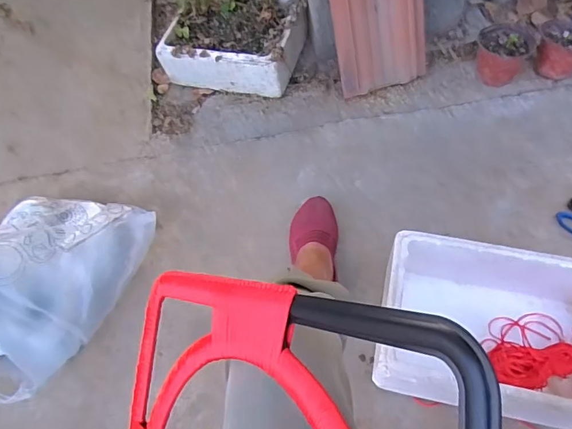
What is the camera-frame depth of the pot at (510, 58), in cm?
104.6
